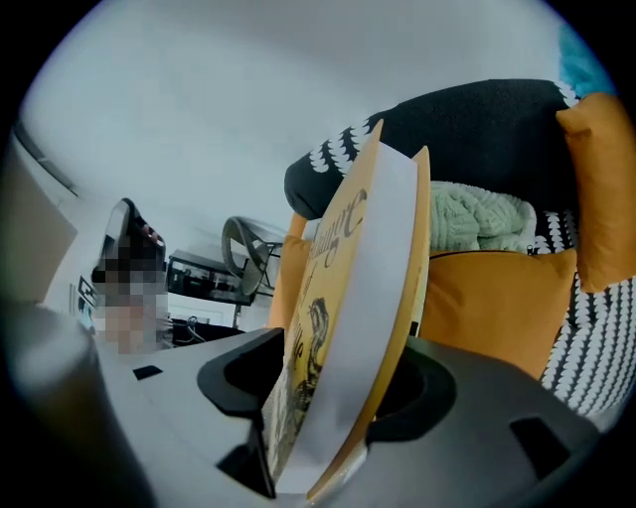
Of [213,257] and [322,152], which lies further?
[213,257]

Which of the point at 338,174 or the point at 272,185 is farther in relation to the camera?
the point at 272,185

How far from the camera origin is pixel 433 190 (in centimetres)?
21.4

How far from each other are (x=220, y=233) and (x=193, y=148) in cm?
103.2

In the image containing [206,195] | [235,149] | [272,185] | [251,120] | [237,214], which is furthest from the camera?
[237,214]

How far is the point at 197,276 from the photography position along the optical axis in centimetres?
137.1

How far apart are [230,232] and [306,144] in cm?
95.7

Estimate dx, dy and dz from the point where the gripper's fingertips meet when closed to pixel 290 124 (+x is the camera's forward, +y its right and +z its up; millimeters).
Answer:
(200, -63, 383)

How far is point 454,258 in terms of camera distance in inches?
6.04

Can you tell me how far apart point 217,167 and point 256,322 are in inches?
62.99

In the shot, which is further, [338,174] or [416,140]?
[338,174]

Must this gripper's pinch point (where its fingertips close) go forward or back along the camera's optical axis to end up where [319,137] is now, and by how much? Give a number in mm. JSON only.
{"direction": "forward", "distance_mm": 228}

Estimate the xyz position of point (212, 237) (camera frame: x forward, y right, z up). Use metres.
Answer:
(1.363, -1.098, 0.174)

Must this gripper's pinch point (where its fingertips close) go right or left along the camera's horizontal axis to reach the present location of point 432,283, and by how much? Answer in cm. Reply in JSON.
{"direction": "right", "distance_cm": 14.4}

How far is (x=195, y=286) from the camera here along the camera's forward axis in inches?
53.84

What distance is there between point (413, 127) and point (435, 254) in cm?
24.2

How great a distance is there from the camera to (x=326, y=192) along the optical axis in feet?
1.401

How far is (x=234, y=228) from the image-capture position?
1.014 metres

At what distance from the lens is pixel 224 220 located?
0.998 meters

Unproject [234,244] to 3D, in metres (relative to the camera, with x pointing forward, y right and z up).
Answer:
(1.556, -0.945, 0.110)

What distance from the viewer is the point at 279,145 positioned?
375mm

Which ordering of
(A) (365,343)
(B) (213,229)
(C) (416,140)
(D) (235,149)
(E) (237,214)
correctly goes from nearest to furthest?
(A) (365,343) < (C) (416,140) < (D) (235,149) < (E) (237,214) < (B) (213,229)

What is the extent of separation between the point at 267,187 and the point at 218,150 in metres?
0.239

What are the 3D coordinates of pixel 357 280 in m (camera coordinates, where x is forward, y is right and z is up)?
(0.057, 0.015, -0.010)

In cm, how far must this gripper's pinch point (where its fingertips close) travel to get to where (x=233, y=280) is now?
177.2

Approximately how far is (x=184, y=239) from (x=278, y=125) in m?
1.635

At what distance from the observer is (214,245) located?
1.459 meters
